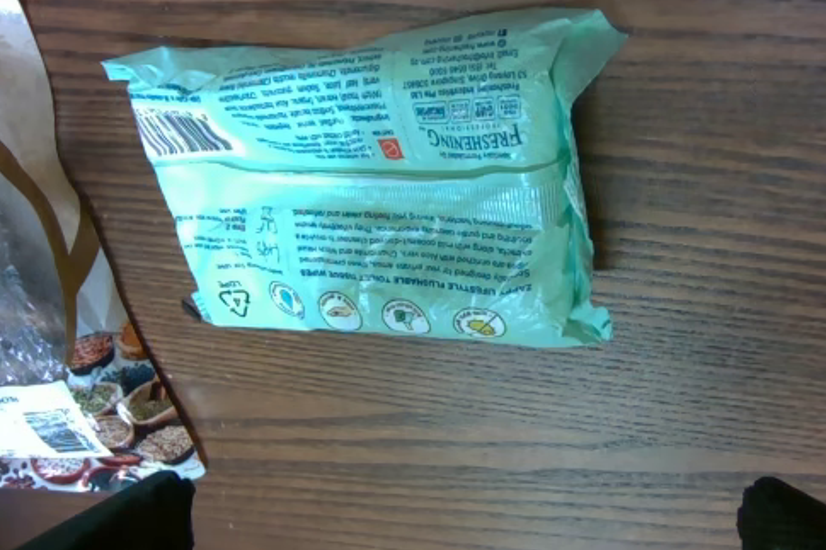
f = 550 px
**Question:** To tow the white barcode label located at x=38, y=429 toward the nearer side edge of the picture, do you pull it left?
[a] no
[b] yes
**Answer:** b

**Question:** If you index the photo as a matrix with rows counted from the top, does the packet located at x=380, y=184 sit in a later row than the white barcode label located at x=38, y=429?
[a] yes
[b] no
**Answer:** b

**Question:** Moving the packet located at x=380, y=184 only sideways to close the gap with the white barcode label located at x=38, y=429, does it go left or right?
[a] right
[b] left
**Answer:** b

**Question:** Using a depth slice that isolates whichever of the white barcode label located at x=38, y=429 and the packet located at x=380, y=184 is nearer, would the slice contain the packet located at x=380, y=184?
[a] no
[b] yes
**Answer:** b

**Question:** Working up from the photo's lower edge, would the white barcode label located at x=38, y=429 be met sooner than the packet located at x=380, y=184?
[a] yes
[b] no
**Answer:** a

